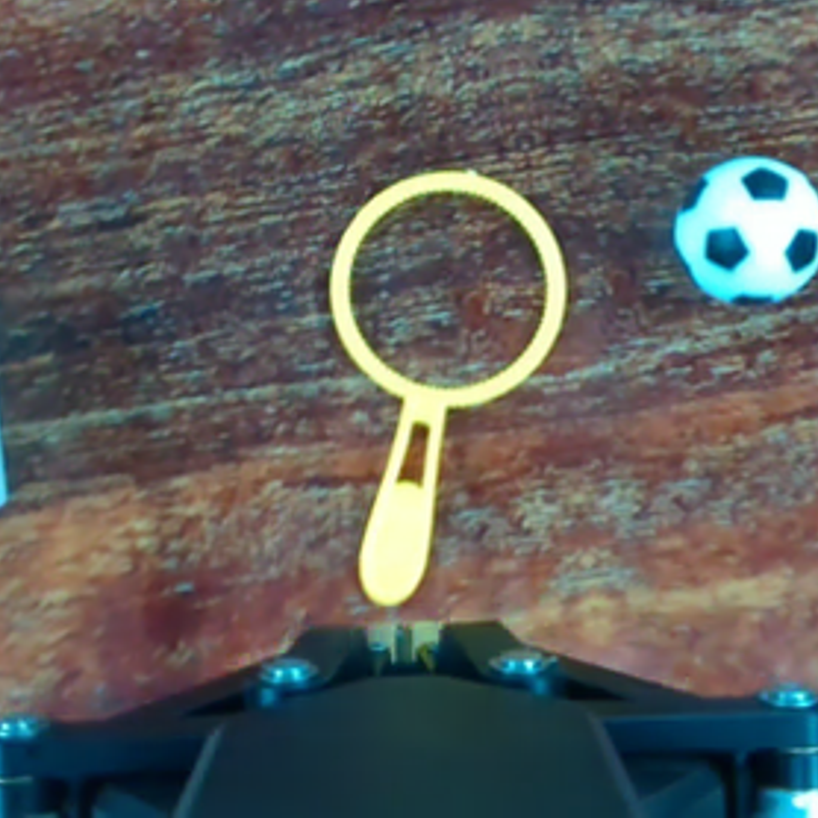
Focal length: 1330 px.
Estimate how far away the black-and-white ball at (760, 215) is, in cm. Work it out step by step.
Actual span ≈ 3.3 cm
Endpoints: (719, 298), (785, 167)
Span in pixels = √((785 - 719)² + (298 - 167)²) = 147 px
Distance from the camera = focal length × actual span / span in pixels = 1330 × 3.3 / 147 = 29.9 cm
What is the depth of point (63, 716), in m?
0.333
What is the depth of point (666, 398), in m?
0.330
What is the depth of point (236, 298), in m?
0.333
